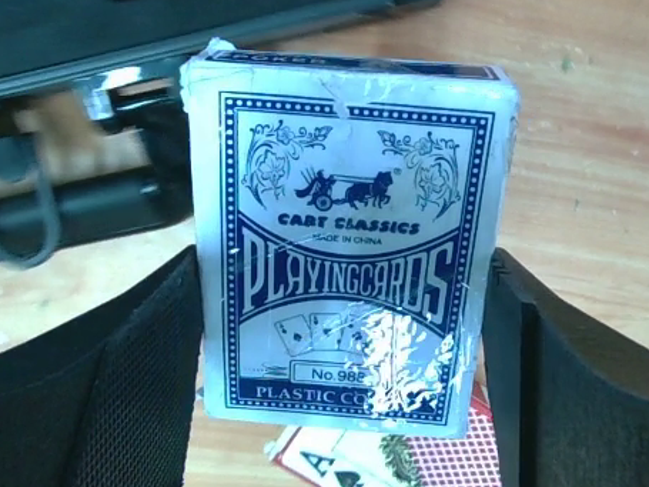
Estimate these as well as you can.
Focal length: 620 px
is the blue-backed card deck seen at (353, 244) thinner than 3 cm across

No.

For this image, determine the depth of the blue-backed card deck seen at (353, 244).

~13.1 cm.

